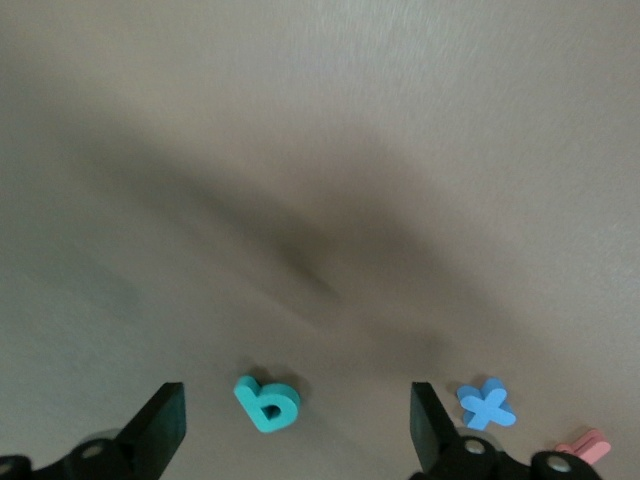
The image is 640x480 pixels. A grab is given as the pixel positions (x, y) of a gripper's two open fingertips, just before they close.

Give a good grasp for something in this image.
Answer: [[437, 420], [528, 388]]

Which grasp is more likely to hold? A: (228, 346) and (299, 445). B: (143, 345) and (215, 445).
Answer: A

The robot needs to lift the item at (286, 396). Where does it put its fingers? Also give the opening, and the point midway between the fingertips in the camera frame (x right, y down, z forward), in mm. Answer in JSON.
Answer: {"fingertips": [[230, 410], [314, 383]], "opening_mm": 48, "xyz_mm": [-26, 78, 196]}

